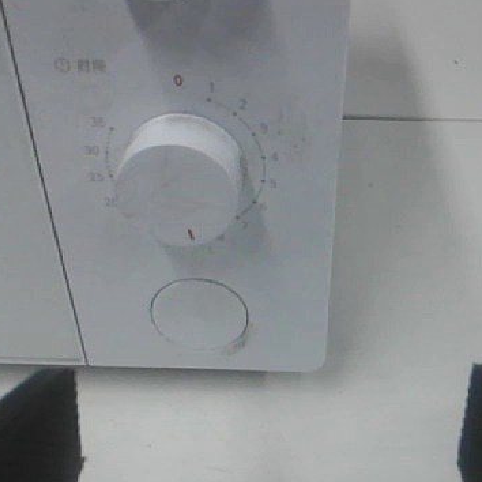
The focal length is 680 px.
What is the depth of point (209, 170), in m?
0.192
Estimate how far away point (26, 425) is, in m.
0.096
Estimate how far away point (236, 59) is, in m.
0.189
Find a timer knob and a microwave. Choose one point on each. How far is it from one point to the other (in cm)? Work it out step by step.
Timer knob: pixel (180, 170), depth ≈ 19.3 cm
Microwave: pixel (86, 130), depth ≈ 20.6 cm
Gap across the image ≈ 3.3 cm
Depth gap = 20.6 - 19.3 = 1.3 cm
Straight-line distance = √(gap across the image² + depth gap²) = √(3.3² + 1.3²) = 3.5 cm
